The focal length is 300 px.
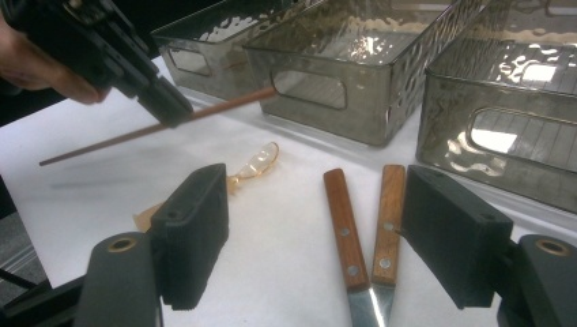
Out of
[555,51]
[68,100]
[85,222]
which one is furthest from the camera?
[68,100]

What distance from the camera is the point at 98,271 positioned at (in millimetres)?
55

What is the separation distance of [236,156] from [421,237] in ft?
0.72

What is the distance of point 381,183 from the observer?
8.51 inches

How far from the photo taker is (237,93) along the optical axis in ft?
1.16

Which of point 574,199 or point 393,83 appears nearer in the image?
point 574,199

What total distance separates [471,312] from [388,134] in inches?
5.68

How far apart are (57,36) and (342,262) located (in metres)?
0.23

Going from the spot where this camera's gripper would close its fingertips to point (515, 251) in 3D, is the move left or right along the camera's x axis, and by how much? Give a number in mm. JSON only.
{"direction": "right", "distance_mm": 41}

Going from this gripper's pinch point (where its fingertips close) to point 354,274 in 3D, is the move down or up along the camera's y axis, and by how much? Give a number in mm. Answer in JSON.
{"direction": "down", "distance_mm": 55}

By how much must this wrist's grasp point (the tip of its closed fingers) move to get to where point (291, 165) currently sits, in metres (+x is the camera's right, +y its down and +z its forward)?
(-0.005, -0.005, 0.150)

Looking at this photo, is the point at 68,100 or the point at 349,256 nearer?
the point at 349,256

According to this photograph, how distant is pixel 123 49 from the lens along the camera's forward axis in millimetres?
242

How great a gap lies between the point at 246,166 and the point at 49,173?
229 mm

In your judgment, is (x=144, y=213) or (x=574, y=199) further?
(x=144, y=213)

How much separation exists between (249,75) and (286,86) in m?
0.09

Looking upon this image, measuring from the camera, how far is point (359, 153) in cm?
25.8

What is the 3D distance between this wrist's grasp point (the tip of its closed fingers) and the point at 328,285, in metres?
0.09

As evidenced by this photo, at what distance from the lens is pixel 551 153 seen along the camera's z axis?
167 mm

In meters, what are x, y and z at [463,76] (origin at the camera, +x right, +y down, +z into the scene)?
(0.156, -0.077, 0.262)

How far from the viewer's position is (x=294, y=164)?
263 mm

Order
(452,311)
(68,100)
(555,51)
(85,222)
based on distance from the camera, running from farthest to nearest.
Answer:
(68,100) > (555,51) > (85,222) > (452,311)

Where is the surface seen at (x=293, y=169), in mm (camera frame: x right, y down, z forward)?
(5, 5, 258)

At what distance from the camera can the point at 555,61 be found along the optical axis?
312 millimetres

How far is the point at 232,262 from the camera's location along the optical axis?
20.0 cm

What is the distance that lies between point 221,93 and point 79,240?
0.22 metres

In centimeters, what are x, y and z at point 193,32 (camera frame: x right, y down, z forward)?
(-14.0, -19.6, 43.9)
